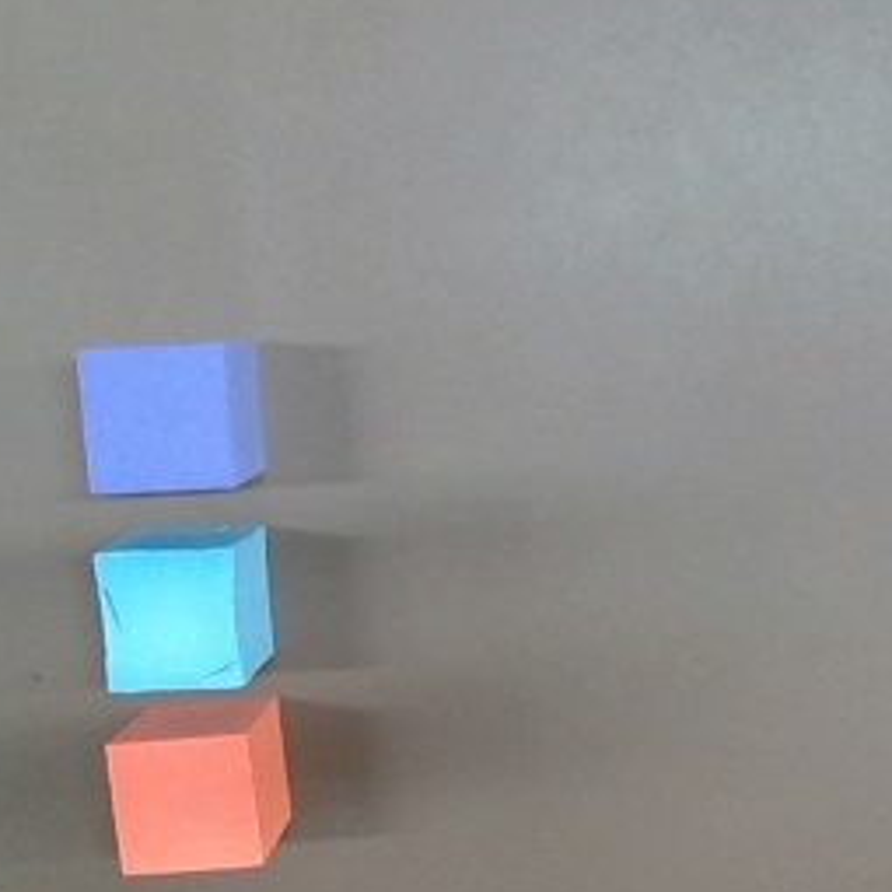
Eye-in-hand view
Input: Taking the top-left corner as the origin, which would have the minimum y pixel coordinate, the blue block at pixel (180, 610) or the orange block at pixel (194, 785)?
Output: the blue block
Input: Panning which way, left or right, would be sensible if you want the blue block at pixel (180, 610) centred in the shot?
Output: left
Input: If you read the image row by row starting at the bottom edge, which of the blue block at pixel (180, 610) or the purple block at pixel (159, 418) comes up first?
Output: the blue block
